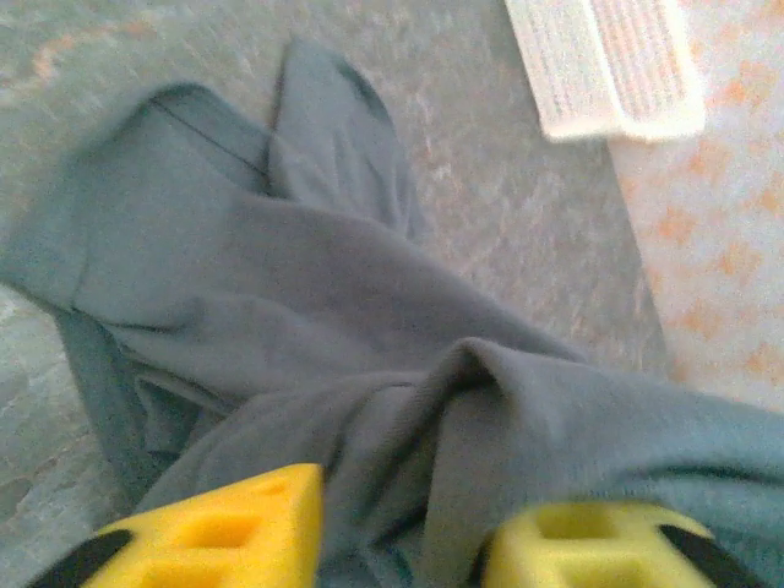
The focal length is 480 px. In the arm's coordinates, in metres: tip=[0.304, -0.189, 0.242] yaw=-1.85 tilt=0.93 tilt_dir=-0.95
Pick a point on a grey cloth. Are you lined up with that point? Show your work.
Grey cloth: pixel (180, 208)
Spot straight below the gripper: (392, 473)
Gap right in the picture: about 0.011 m, after correcting for the viewing angle (in raw pixels, the point is left of the landing spot)
Gap up in the picture: about 0.135 m
Picture right, in the arm's axes = (cos(yaw), sin(yaw)) = (cos(-1.85), sin(-1.85)) = (-0.276, -0.961)
Picture up, in the arm's axes = (-sin(yaw), cos(yaw)) = (0.961, -0.276)
Move = gap right * picture right + gap up * picture up = 0.011 * (-0.276, -0.961) + 0.135 * (0.961, -0.276) = (0.127, -0.048) m
Target = tip + move = (0.304, -0.189) + (0.127, -0.048) = (0.431, -0.237) m
Length of the move = sqrt(0.127^2 + (-0.048)^2) = 0.136 m
Lined up (within 0.02 m)? 0.136 >= 0.02, so no
